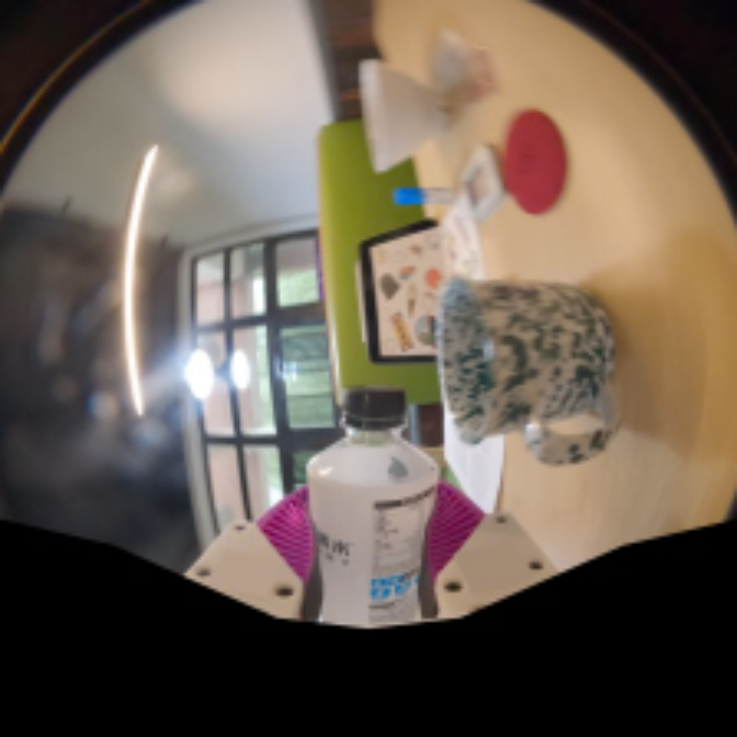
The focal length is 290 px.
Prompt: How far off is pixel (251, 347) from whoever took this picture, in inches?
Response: 118.0 in.

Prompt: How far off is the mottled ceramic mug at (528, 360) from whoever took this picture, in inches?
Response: 4.1 in.

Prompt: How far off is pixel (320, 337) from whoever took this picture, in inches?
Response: 117.3 in.

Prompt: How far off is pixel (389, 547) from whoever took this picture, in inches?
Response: 3.6 in.

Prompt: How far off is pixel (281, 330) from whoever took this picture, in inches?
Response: 117.5 in.

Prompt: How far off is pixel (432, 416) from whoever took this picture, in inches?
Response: 109.1 in.

